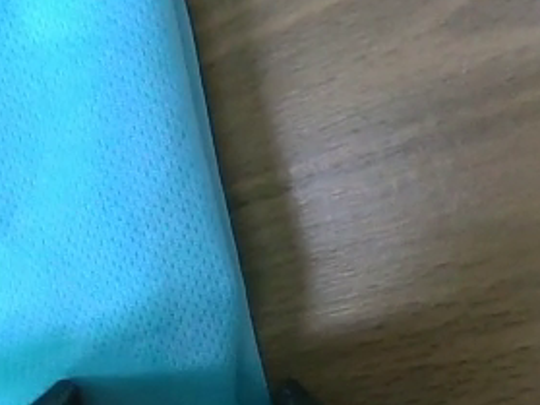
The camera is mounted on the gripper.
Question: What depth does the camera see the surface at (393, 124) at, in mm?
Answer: About 140 mm.

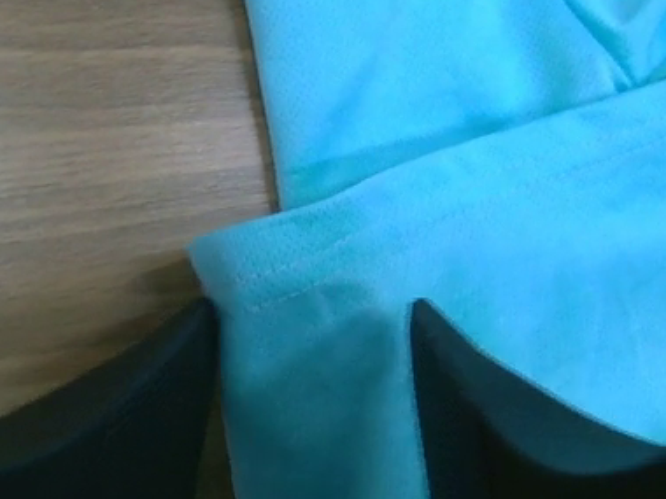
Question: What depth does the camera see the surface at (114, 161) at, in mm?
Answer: About 156 mm.

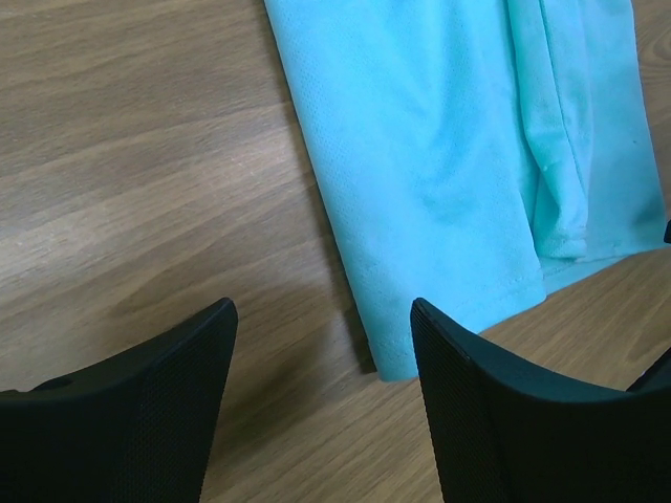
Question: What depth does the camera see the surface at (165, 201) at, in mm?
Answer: About 149 mm.

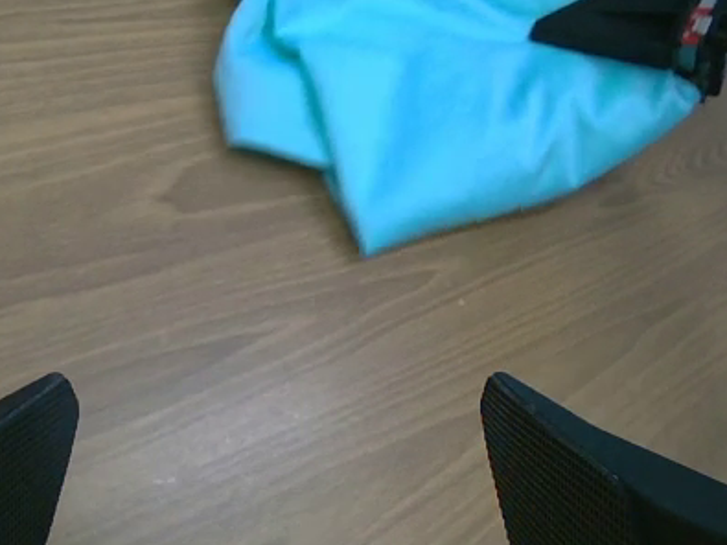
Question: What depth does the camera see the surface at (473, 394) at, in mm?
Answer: About 349 mm.

